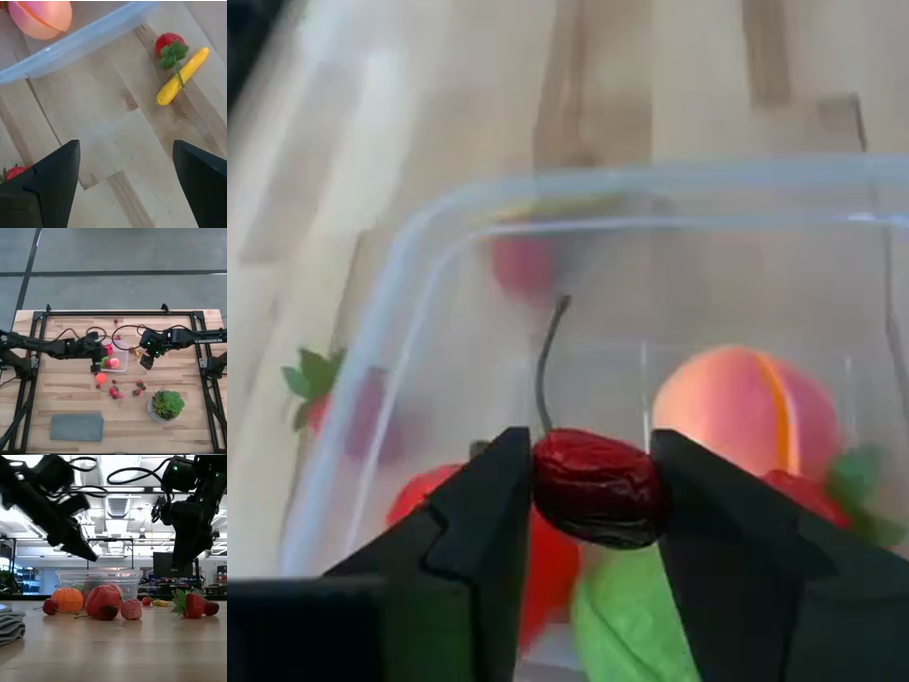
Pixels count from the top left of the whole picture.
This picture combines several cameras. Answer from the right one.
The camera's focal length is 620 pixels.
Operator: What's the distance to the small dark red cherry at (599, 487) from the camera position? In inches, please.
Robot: approx. 3.7 in
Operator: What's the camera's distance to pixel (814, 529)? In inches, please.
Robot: approx. 2.8 in
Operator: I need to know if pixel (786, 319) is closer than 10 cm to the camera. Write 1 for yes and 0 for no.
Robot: 0
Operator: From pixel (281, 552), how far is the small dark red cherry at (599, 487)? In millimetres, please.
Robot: approx. 189 mm
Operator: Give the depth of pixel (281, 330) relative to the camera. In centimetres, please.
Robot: approx. 28.7 cm
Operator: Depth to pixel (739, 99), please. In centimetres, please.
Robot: approx. 28.8 cm
